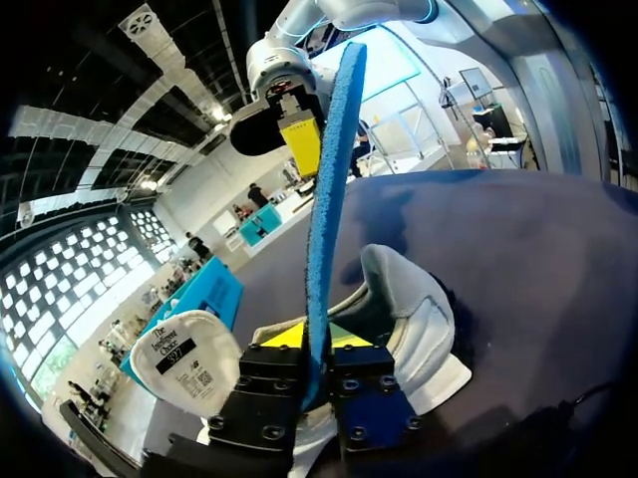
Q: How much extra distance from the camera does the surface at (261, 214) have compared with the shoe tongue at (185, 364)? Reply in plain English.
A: Subtracting the depth of the shoe tongue at (185, 364) from that of the surface at (261, 214) gives 1.33 m.
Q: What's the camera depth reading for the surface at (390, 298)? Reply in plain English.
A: The surface at (390, 298) is at a depth of 0.11 m.
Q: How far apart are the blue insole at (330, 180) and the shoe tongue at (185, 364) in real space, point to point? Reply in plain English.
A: The 3D distance between the blue insole at (330, 180) and the shoe tongue at (185, 364) comes to 0.15 m.
